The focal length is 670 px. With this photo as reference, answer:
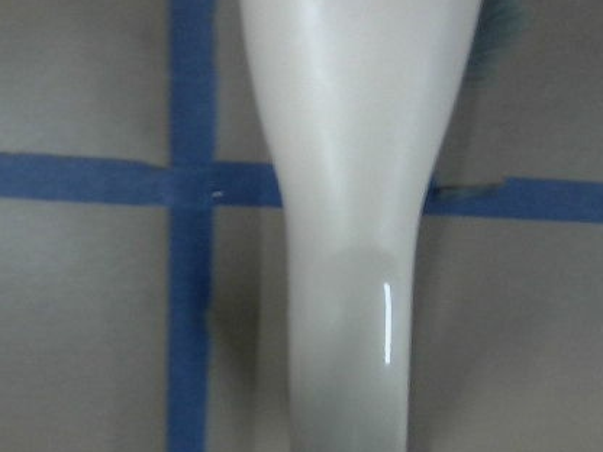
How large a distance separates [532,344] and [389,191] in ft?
0.260

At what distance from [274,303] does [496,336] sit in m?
0.057

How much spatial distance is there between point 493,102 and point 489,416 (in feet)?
0.270

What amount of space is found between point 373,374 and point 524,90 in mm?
72

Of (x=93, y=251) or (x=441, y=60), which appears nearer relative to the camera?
(x=441, y=60)

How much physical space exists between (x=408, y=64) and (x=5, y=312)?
0.103m

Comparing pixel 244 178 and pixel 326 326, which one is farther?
pixel 244 178

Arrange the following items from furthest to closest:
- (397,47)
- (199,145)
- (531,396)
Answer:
(531,396), (199,145), (397,47)

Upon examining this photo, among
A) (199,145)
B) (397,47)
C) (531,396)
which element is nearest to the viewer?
(397,47)

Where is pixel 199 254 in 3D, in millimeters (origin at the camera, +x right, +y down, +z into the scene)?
(-23, 6, 151)

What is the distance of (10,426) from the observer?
15.8 cm

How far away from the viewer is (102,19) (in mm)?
133

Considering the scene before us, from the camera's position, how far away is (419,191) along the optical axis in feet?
0.394

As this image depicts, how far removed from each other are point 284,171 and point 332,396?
4.2 centimetres

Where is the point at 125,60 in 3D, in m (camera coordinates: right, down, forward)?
(-0.035, -0.033, 0.136)

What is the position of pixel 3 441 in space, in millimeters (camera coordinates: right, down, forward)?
(-72, 52, 159)

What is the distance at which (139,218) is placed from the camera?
0.147 meters

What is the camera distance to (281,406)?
0.167 metres

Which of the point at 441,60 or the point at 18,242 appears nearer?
the point at 441,60

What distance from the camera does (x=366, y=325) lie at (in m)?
0.120

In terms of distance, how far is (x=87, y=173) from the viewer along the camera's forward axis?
5.60 inches

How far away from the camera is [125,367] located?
157 mm

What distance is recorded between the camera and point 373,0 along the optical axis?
4.20 inches
